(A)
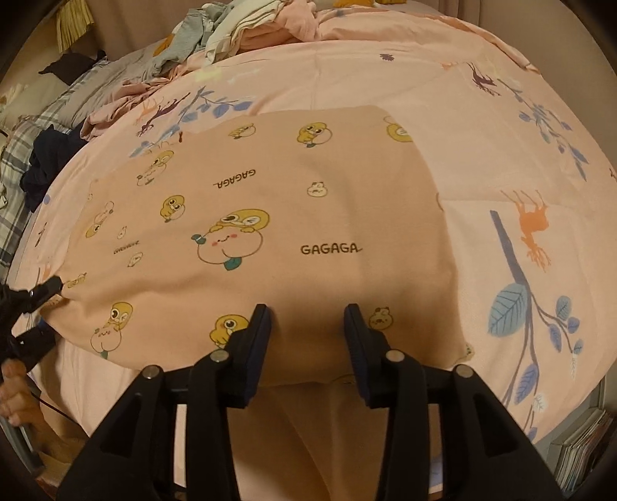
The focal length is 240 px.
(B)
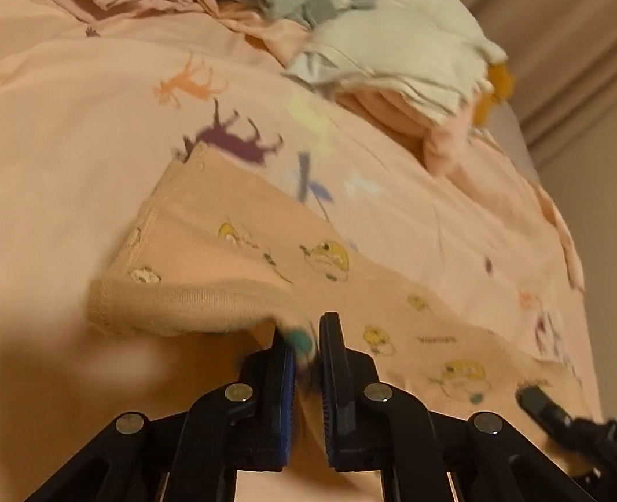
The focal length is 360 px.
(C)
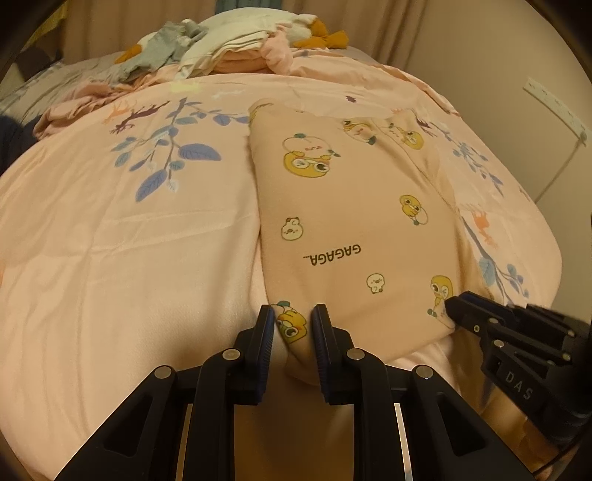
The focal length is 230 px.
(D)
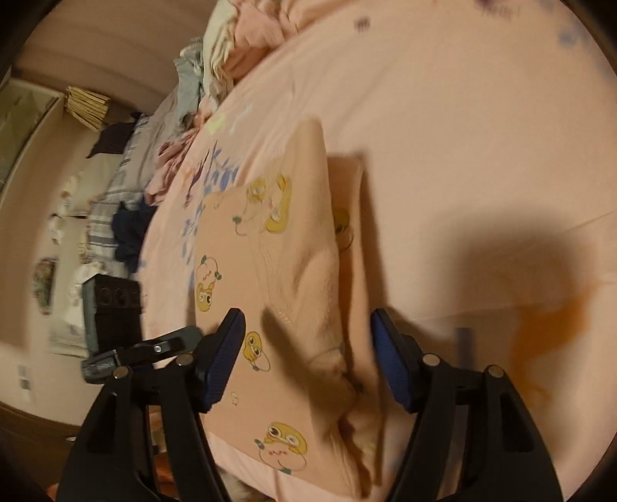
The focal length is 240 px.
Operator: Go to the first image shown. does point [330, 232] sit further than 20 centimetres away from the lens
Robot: no
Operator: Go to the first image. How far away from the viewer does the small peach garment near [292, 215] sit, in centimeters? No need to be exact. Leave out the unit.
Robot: 14
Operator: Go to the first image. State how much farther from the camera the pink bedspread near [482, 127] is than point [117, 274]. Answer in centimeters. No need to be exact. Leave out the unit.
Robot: 6
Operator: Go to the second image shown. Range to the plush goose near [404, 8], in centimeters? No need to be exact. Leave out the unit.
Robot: 48
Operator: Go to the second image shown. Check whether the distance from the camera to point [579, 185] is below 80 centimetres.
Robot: no
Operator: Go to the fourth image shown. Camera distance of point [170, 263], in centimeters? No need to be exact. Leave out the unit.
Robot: 42
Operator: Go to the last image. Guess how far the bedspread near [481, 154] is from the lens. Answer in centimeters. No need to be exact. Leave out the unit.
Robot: 10
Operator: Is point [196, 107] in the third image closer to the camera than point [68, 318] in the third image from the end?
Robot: no
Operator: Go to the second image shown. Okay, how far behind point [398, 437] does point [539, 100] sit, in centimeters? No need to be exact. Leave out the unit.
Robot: 115
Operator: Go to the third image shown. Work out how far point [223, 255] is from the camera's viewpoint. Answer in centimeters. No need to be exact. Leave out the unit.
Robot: 13
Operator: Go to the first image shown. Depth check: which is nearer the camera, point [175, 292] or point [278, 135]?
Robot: point [175, 292]
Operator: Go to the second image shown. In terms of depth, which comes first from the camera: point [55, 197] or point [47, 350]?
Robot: point [47, 350]
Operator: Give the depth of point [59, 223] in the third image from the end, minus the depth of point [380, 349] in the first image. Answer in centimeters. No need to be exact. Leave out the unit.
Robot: 10
